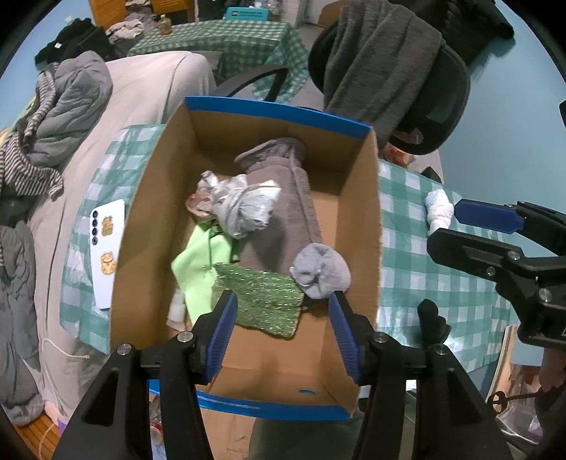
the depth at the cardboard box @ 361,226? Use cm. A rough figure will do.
around 22 cm
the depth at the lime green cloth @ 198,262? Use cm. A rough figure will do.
around 25 cm
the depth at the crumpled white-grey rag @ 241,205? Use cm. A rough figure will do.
around 20 cm
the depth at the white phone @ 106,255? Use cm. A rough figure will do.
around 24 cm
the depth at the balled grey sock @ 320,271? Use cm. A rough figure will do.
around 21 cm
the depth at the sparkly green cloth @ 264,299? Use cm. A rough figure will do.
around 23 cm
